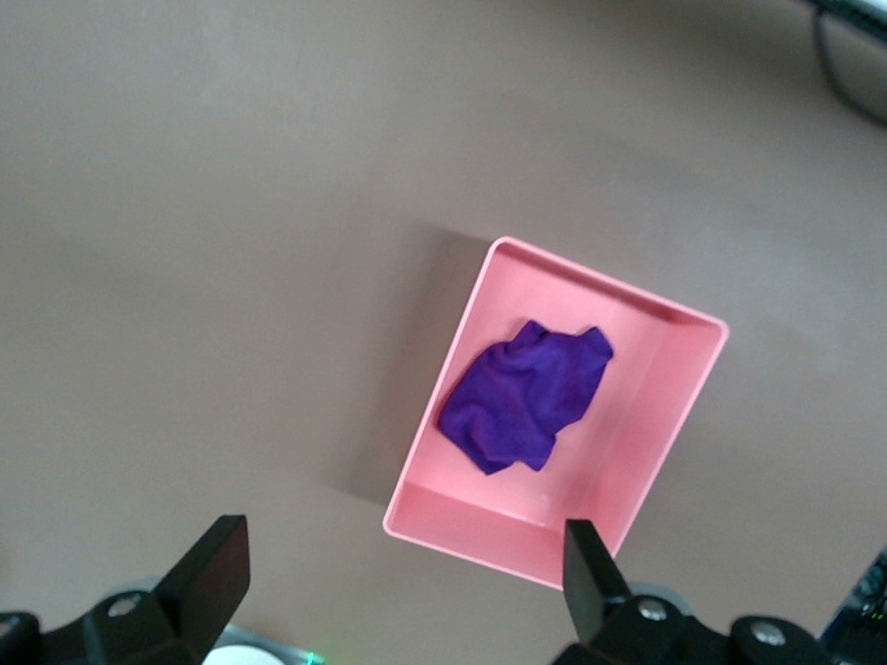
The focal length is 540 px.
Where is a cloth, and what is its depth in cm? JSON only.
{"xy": [527, 395], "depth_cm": 57.7}
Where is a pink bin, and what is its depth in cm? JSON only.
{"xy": [471, 535], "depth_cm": 58.5}
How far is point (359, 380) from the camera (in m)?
0.611
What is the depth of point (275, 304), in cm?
58.9
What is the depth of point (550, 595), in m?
0.675
